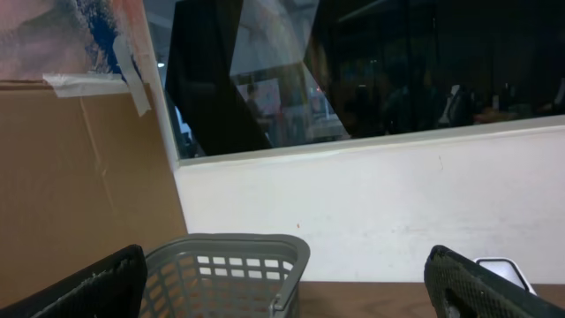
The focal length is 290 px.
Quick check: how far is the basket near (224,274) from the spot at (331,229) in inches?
12.8 in
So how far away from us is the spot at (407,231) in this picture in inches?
27.9 in
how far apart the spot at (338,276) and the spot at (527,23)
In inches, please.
28.7 in
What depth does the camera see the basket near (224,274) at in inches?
21.0 in
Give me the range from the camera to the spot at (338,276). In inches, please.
30.7 in
